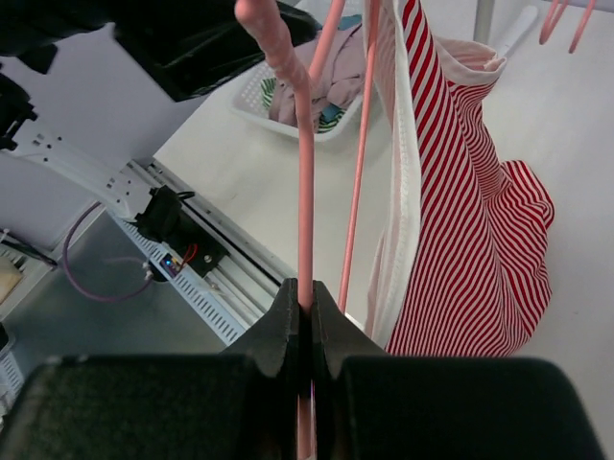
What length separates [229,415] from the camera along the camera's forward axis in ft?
0.100

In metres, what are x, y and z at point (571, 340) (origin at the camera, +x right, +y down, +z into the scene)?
(0.335, 0.137, 0.477)

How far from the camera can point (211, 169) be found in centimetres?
81.1

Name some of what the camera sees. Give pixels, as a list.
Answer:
- pink hanger [305,191]

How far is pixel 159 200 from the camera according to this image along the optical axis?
0.631m

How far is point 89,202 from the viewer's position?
2.917ft

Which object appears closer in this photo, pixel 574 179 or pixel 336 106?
pixel 574 179

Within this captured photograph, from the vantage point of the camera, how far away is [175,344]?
66.1 centimetres

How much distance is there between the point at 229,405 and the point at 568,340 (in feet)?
1.882

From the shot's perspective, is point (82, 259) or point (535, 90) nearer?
point (535, 90)

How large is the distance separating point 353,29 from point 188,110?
0.497 metres

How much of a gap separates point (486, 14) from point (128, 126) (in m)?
0.757

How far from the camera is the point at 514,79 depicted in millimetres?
661

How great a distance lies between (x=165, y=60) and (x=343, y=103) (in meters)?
0.483

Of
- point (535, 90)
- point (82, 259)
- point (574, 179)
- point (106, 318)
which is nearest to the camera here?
point (574, 179)

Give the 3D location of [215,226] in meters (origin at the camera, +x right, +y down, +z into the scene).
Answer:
(-0.188, -0.015, 0.741)

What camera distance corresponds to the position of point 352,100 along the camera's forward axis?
632mm

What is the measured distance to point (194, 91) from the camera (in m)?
0.211
